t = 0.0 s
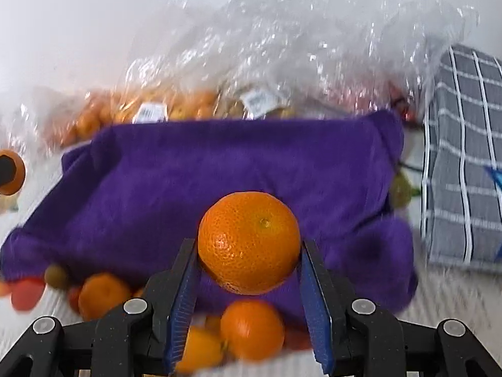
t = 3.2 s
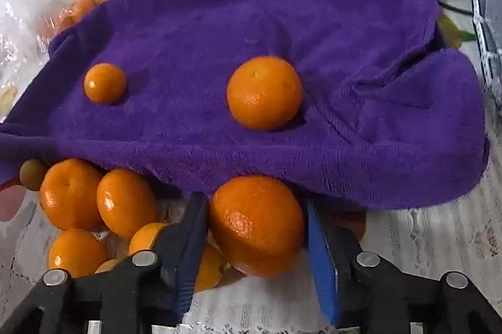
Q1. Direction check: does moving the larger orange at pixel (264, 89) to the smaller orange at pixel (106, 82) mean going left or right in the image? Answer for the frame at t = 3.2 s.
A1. left

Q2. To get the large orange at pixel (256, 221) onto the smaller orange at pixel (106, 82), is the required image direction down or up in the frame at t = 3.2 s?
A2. up

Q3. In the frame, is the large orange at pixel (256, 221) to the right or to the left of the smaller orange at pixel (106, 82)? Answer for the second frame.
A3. right

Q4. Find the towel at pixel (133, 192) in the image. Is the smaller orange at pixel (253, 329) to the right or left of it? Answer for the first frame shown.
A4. right

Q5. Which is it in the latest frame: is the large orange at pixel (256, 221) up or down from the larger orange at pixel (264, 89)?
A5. down

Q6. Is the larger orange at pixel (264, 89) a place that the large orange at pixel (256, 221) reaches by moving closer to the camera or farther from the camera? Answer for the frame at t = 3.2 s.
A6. farther

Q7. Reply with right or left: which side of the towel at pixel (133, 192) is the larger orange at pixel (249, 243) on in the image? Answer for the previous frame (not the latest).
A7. right

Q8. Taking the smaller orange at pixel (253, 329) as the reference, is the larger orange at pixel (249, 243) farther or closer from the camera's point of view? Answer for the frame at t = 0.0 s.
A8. closer

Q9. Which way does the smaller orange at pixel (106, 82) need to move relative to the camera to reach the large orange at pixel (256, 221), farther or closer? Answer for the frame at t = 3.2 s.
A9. closer

